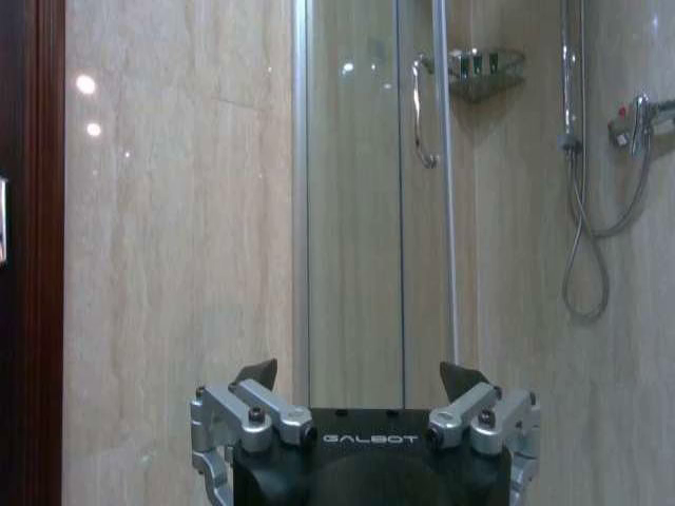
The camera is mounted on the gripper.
Judge whether pixel (288, 288) lies more than 1300 millimeters away from the camera. Reply YES or NO.
NO
The shower door handle seen at (417, 104) is how far from the camera? Reply in plain English.
Somewhere near 639 millimeters.
Give the depth of pixel (293, 55) relative to the camera. Reply in plain English.
Roughly 981 millimeters from the viewpoint.
What's the range from the camera to pixel (402, 215)? Reply in plain English.
Its depth is about 670 millimeters.
